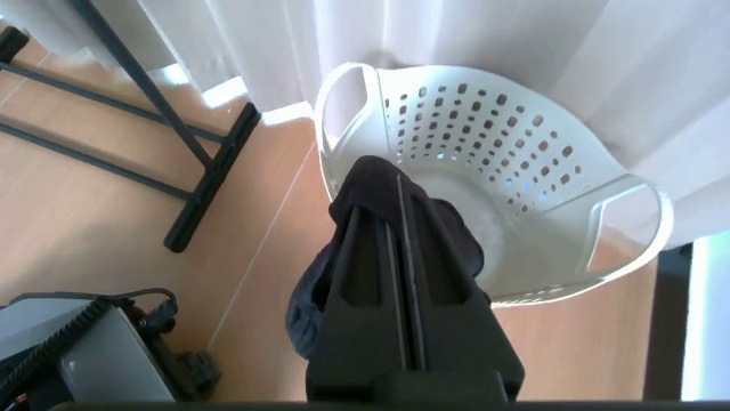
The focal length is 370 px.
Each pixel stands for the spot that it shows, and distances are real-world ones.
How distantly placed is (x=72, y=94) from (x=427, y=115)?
3.184 feet

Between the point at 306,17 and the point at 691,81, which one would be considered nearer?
the point at 691,81

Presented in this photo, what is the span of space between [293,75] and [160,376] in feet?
2.155

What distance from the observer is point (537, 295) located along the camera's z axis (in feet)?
1.598

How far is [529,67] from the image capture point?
565 millimetres

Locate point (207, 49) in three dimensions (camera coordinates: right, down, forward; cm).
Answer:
(-37.6, -37.0, 86.1)

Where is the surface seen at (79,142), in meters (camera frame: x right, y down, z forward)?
(-0.738, -0.168, 0.934)

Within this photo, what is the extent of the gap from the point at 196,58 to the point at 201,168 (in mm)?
259

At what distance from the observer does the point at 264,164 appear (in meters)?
0.905

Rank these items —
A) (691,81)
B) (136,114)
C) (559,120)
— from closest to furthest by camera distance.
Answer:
(691,81)
(559,120)
(136,114)

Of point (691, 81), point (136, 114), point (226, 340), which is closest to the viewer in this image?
point (691, 81)

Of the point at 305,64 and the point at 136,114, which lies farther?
the point at 136,114

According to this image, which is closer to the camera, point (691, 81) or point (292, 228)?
point (691, 81)

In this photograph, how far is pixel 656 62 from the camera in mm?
461

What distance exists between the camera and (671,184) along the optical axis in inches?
23.94

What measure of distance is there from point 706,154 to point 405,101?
0.449 metres

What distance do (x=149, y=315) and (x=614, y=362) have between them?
853 millimetres

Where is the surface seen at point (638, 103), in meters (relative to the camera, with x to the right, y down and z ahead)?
(0.380, -0.147, 0.521)

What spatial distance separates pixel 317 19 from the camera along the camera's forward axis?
586 mm

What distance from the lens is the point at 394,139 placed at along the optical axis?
2.416ft

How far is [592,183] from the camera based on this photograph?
1.848 feet

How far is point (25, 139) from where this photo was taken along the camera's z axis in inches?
37.04

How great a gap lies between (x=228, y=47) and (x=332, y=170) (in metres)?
0.401
